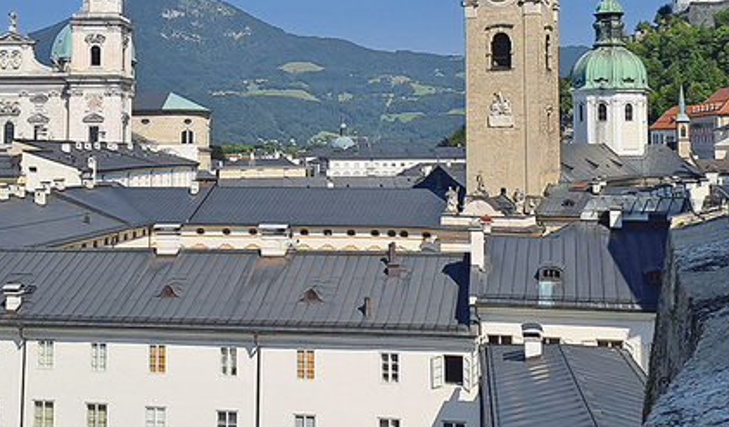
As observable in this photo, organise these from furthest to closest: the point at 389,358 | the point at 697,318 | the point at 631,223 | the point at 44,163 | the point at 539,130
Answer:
the point at 44,163
the point at 539,130
the point at 631,223
the point at 389,358
the point at 697,318

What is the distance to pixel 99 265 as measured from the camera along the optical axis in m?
26.5

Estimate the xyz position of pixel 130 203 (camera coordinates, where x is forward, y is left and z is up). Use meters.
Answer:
(52.50, 12.78, 0.57)

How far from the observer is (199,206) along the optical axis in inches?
2048

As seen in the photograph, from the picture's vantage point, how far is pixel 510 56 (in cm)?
5065

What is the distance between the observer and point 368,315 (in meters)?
23.1

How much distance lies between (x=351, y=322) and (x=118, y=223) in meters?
25.2

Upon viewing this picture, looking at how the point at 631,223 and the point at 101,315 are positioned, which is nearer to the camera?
the point at 101,315

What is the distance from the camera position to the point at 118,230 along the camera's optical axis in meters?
44.5

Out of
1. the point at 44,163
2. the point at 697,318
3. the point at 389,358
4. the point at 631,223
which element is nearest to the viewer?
the point at 697,318

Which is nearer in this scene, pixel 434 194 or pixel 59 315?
pixel 59 315

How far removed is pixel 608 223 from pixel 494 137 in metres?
22.2

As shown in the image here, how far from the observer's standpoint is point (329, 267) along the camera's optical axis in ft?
84.0

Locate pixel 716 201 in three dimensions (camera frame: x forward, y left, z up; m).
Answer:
(21.03, -7.66, 0.27)

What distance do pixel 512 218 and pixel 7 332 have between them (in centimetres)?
2392

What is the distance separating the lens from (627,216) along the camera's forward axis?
108 feet

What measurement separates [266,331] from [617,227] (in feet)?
38.5

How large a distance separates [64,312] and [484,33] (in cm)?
3241

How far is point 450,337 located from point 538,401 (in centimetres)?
692

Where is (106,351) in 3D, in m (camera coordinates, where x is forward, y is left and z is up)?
(23.57, 6.31, -3.37)

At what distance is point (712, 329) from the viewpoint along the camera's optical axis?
27.8 feet

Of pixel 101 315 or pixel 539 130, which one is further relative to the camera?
pixel 539 130

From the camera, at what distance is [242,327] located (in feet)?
75.6
